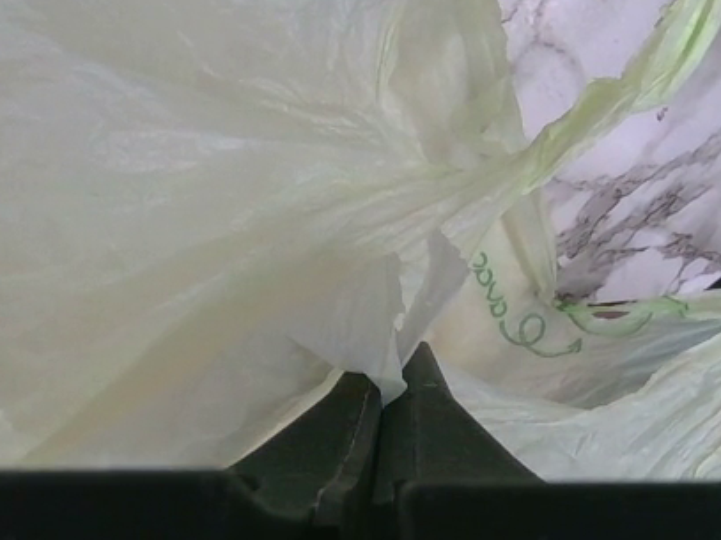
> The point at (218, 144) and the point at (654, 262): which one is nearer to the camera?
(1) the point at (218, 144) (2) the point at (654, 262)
(1)
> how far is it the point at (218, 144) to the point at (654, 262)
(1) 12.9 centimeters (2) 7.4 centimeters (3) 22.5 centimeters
(3)
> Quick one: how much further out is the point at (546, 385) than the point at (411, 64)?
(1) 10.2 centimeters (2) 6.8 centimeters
(2)
